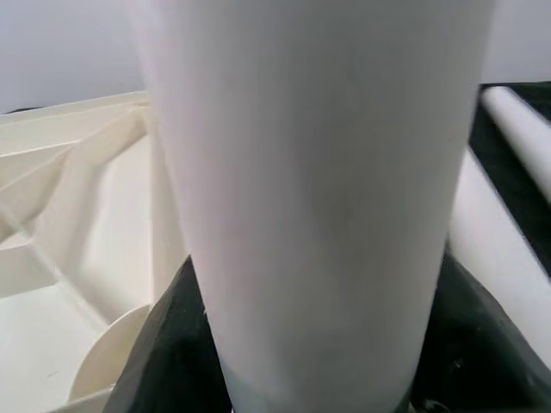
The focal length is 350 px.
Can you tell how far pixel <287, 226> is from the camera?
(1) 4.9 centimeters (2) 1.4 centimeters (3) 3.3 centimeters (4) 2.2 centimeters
(1) 4.9 centimeters
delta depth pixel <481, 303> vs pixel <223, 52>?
2.3 centimeters.
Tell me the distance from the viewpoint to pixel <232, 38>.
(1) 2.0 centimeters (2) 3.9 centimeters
(2) 3.9 centimeters
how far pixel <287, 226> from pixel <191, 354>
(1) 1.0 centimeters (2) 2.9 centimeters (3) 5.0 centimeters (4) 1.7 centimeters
(2) 2.9 centimeters
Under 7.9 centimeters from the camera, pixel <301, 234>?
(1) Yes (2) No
(1) Yes
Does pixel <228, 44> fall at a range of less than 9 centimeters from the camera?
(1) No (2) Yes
(2) Yes
